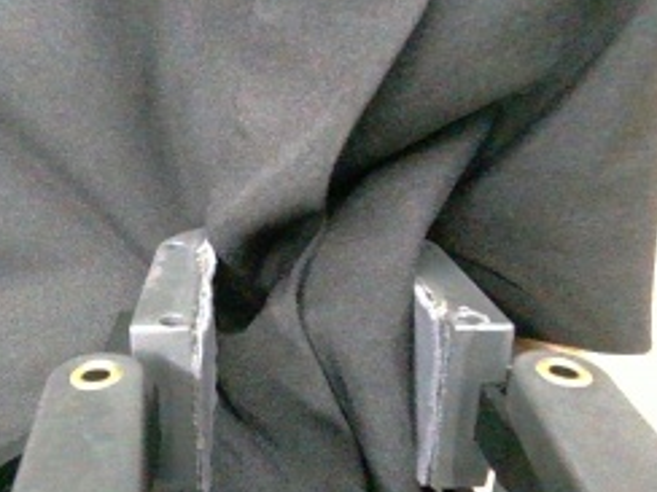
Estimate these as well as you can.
Comparing the surface at [262, 461] and the surface at [71, 219], the more distant object is the surface at [71, 219].
The picture puts the surface at [262, 76] at a depth of 9 cm.
In this image, the surface at [502, 237] is behind the surface at [464, 350] by roughly 2 cm.
